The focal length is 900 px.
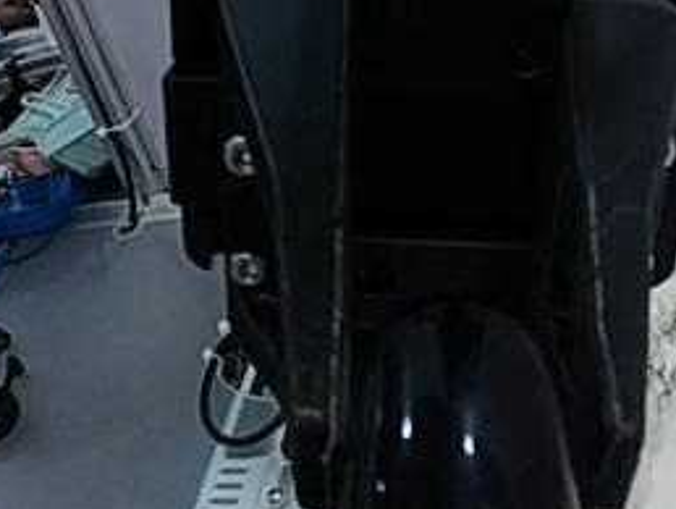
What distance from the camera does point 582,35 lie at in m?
0.129

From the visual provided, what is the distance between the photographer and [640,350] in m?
0.100

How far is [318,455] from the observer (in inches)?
3.82

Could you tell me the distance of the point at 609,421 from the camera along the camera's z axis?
0.098 metres

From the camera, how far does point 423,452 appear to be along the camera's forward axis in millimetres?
85

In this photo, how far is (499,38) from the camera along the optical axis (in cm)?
14.2

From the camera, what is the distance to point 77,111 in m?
0.870

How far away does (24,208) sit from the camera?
0.795 m

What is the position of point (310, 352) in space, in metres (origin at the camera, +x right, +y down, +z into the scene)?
(-0.003, 0.011, 0.100)

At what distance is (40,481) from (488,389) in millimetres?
533

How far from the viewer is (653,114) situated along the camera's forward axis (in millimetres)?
118

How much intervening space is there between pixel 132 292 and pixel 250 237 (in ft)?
1.863

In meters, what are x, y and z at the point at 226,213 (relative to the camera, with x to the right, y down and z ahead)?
(-0.019, -0.007, 0.153)

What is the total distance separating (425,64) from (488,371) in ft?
0.232

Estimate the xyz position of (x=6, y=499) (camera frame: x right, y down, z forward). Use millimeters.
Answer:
(-219, 162, 556)

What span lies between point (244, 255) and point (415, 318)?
56 millimetres

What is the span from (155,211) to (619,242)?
2.300 ft
